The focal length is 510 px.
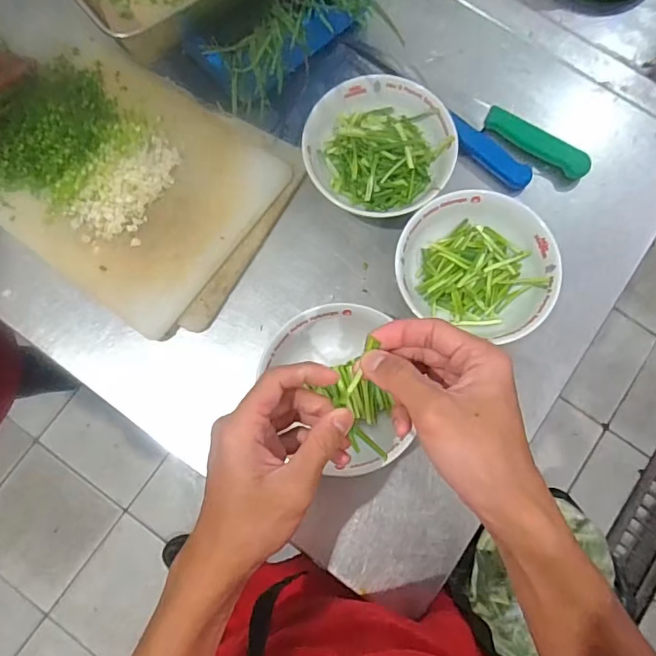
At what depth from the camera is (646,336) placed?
52.75 inches

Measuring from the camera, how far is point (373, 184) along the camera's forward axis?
1.674 feet

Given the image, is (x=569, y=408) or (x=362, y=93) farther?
(x=569, y=408)

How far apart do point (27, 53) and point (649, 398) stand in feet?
4.882

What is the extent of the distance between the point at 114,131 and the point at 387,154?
28.4cm

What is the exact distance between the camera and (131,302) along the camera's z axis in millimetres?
508

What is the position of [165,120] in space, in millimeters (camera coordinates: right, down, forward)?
(-174, -223, 542)

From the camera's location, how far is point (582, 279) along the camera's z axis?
53.0 cm

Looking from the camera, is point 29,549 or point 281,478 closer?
point 281,478

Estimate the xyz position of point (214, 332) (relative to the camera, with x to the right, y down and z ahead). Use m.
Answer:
(-0.115, 0.005, 0.514)

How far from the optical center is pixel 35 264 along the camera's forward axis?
0.518 meters

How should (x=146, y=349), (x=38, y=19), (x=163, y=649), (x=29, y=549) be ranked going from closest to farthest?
(x=163, y=649)
(x=146, y=349)
(x=38, y=19)
(x=29, y=549)

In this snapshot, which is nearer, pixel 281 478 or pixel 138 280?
pixel 281 478

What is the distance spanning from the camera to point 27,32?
0.555m

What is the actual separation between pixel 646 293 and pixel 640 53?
1.013 meters

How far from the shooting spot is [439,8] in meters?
0.583

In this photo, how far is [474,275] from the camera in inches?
19.69

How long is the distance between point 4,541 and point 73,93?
1.205 m

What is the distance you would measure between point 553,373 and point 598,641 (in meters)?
0.283

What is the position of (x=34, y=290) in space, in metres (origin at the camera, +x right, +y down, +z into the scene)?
(-0.300, -0.038, 0.517)

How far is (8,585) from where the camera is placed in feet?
4.094

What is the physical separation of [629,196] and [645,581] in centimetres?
121.0

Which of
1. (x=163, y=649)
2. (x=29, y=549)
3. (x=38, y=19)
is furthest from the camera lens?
(x=29, y=549)
